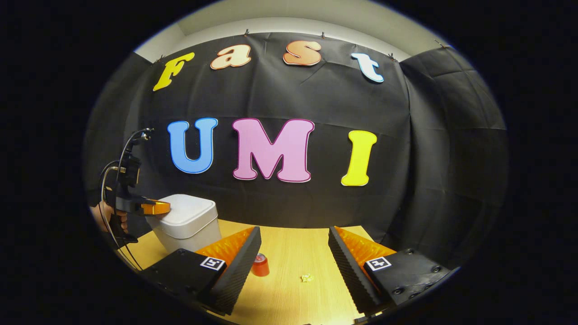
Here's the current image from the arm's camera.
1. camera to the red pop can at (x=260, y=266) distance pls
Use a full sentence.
The red pop can at (x=260, y=266) appears at a camera distance of 32 centimetres.
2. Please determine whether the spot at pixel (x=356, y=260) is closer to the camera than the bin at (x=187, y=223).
yes
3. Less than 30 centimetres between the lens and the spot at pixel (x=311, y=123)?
no
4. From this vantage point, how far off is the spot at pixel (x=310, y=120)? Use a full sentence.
The spot at pixel (x=310, y=120) appears at a camera distance of 59 centimetres.
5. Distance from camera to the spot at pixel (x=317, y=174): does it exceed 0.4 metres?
yes
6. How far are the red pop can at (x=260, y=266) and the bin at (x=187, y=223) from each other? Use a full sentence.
The red pop can at (x=260, y=266) and the bin at (x=187, y=223) are 25 centimetres apart.
